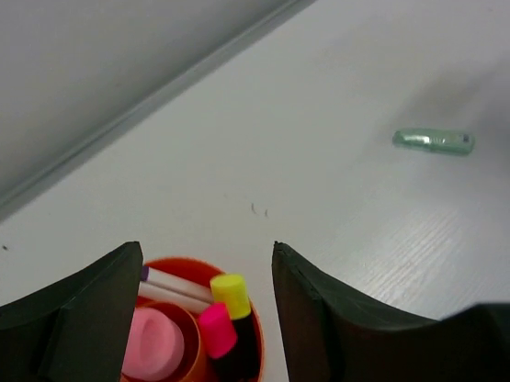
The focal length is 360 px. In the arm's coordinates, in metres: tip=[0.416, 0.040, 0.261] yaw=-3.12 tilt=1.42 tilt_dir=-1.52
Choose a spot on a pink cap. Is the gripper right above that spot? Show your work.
Pink cap: at (217, 329)
Spot straight below the gripper: (254, 330)
Offset right in the picture ≈ -0.023 m
Offset up in the picture ≈ -0.003 m
Picture right, in the arm's axes = (cos(yaw), sin(yaw)) = (cos(-3.12), sin(-3.12)) = (-1.000, -0.022)
Picture up, in the arm's axes = (-sin(yaw), cos(yaw)) = (0.022, -1.000)
Move = offset right × picture right + offset up × picture up = -0.023 × (-1.000, -0.022) + (-0.003) × (0.022, -1.000) = (0.023, 0.004) m
New position = tip + move = (0.416, 0.040) + (0.023, 0.004) = (0.439, 0.044) m
Length of the move = √(0.023² + 0.004²) = 0.023 m
Lined up (within 0.02 m)? 0.023 ≥ 0.02, so no
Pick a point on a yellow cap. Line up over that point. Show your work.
Yellow cap: at (229, 287)
Spot straight below the gripper: (254, 330)
Offset right in the picture ≈ -0.012 m
Offset up in the picture ≈ 0.024 m
Picture right, in the arm's axes = (cos(yaw), sin(yaw)) = (cos(-3.12), sin(-3.12)) = (-1.000, -0.022)
Picture up, in the arm's axes = (-sin(yaw), cos(yaw)) = (0.022, -1.000)
Move = offset right × picture right + offset up × picture up = -0.012 × (-1.000, -0.022) + 0.024 × (0.022, -1.000) = (0.013, -0.024) m
New position = tip + move = (0.416, 0.040) + (0.013, -0.024) = (0.429, 0.016) m
Length of the move = √(0.013² + (-0.024)²) = 0.027 m
Lined up to begin with (within 0.02 m)? 0.027 ≥ 0.02, so no
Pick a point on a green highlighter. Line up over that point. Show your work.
Green highlighter: at (439, 140)
Spot straight below the gripper: (254, 330)
Offset right in the picture ≈ 0.222 m
Offset up in the picture ≈ 0.223 m
Picture right, in the arm's axes = (cos(yaw), sin(yaw)) = (cos(-3.12), sin(-3.12)) = (-1.000, -0.022)
Picture up, in the arm's axes = (-sin(yaw), cos(yaw)) = (0.022, -1.000)
Move = offset right × picture right + offset up × picture up = 0.222 × (-1.000, -0.022) + 0.223 × (0.022, -1.000) = (-0.217, -0.228) m
New position = tip + move = (0.416, 0.040) + (-0.217, -0.228) = (0.199, -0.188) m
Length of the move = √((-0.217)² + (-0.228)²) = 0.315 m
Lined up to begin with (within 0.02 m)? 0.315 ≥ 0.02, so no
